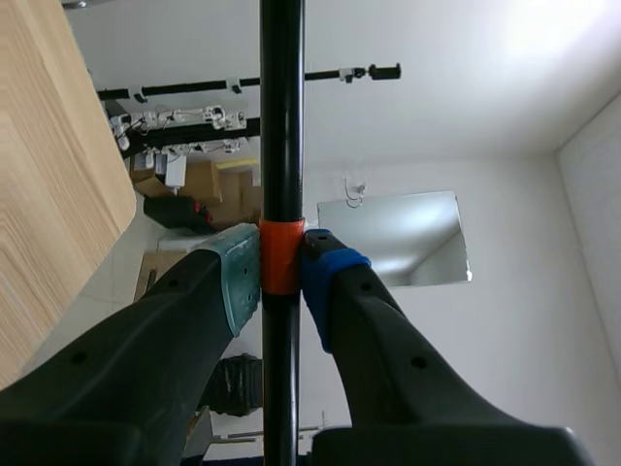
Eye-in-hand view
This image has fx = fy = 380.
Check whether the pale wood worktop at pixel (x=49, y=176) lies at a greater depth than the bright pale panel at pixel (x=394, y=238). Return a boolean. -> false
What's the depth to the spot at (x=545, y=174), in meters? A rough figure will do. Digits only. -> 2.47
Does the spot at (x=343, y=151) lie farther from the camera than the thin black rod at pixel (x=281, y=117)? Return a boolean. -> true
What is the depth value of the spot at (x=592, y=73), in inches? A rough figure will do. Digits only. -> 70
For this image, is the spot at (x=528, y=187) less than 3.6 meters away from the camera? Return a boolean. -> true
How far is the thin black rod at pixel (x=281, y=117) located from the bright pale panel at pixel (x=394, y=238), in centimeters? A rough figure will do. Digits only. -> 246
